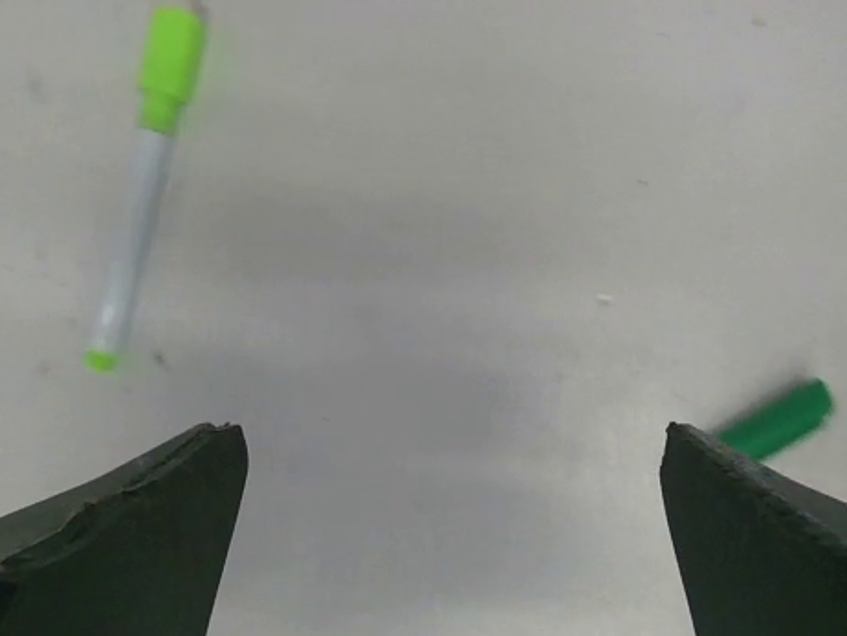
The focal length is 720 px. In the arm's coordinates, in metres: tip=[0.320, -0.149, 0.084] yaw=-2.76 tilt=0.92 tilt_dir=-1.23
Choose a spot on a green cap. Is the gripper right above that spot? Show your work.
Green cap: at (176, 32)
Spot straight below the gripper: (440, 425)
Gap right in the picture ≈ -0.077 m
Gap up in the picture ≈ 0.114 m
Picture right, in the arm's axes = (cos(yaw), sin(yaw)) = (cos(-2.76), sin(-2.76)) = (-0.928, -0.372)
Picture up, in the arm's axes = (-sin(yaw), cos(yaw)) = (0.372, -0.928)
Move = gap right × picture right + gap up × picture up = -0.077 × (-0.928, -0.372) + 0.114 × (0.372, -0.928) = (0.114, -0.077) m
New position = tip + move = (0.320, -0.149) + (0.114, -0.077) = (0.434, -0.226) m
Distance to move = √(0.114² + (-0.077)²) = 0.138 m
Lined up (within 0.02 m)? 0.138 ≥ 0.02, so no
